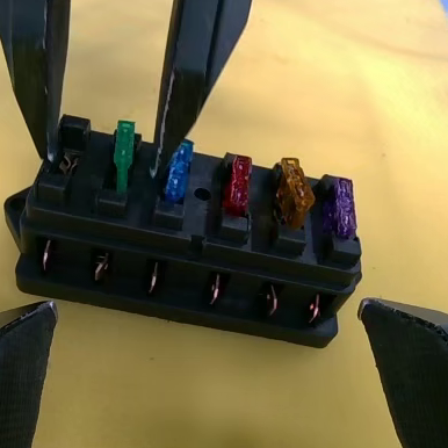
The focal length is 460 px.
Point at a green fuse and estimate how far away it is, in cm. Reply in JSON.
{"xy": [125, 154], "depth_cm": 11.9}
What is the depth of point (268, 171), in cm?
13.7
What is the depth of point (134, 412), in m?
0.115
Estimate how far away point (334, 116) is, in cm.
20.6
